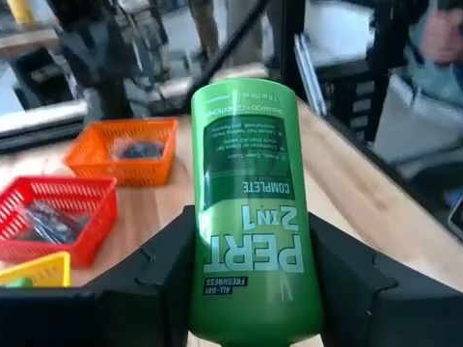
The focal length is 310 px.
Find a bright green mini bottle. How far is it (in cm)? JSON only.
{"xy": [246, 164], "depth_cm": 9.1}
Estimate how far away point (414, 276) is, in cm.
6.2
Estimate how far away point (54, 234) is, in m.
0.483
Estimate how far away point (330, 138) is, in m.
0.686
